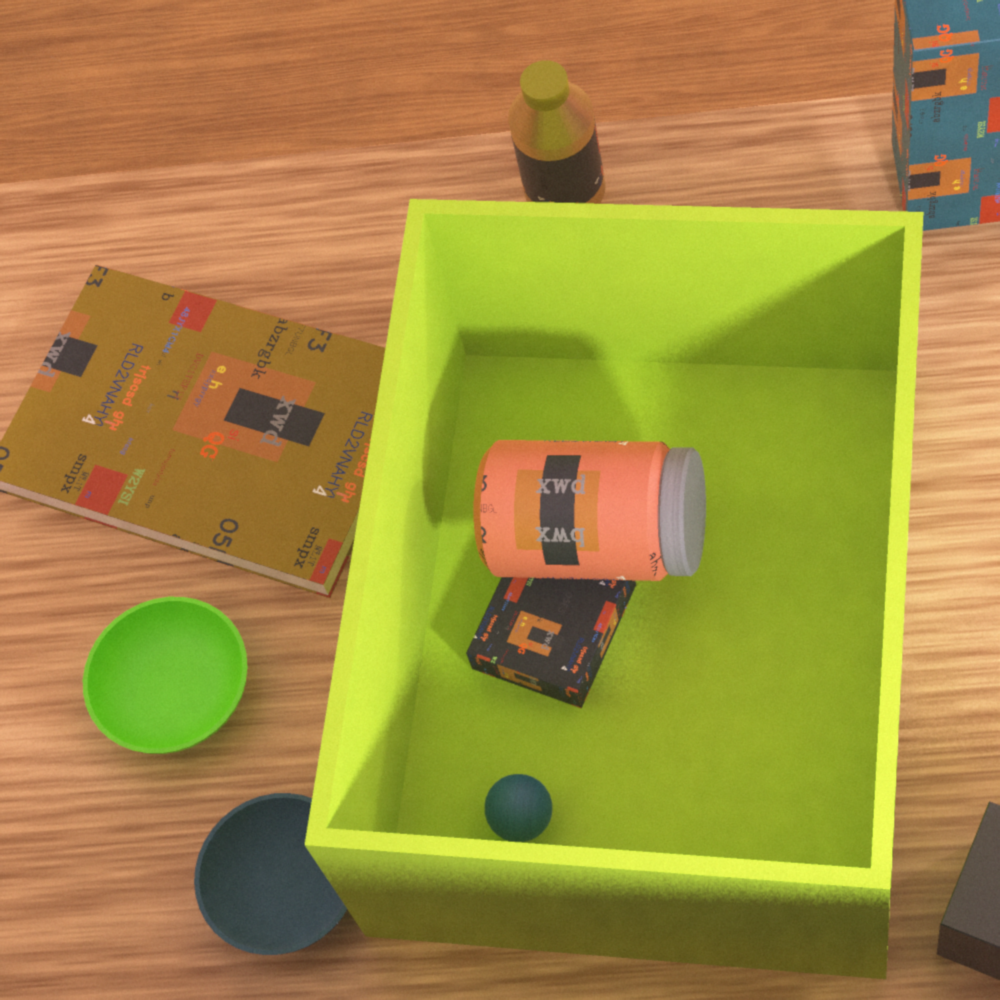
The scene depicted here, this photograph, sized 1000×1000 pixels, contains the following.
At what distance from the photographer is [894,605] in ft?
4.015

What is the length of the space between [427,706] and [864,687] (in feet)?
0.863

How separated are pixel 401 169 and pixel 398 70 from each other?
42.48 inches

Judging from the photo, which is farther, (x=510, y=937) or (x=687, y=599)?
(x=687, y=599)

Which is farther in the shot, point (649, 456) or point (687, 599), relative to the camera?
point (687, 599)

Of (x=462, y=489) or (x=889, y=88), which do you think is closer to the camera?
(x=462, y=489)

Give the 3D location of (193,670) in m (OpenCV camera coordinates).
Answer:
(-0.190, 0.106, 1.447)

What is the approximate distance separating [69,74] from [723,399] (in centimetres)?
145.0

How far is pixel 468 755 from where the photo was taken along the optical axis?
4.586 feet

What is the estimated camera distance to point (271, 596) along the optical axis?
57.75 inches

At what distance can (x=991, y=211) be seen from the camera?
1505mm

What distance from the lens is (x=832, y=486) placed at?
144.5cm

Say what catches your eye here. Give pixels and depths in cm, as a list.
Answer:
- bowl (165, 675): 144.8 cm
- bottle (555, 138): 148.3 cm

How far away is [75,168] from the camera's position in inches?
104.18

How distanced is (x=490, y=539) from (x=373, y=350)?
0.216m

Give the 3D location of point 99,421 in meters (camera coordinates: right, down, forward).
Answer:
(-0.261, -0.051, 1.517)

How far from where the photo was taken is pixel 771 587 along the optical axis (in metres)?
1.420

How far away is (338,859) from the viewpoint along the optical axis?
4.018ft
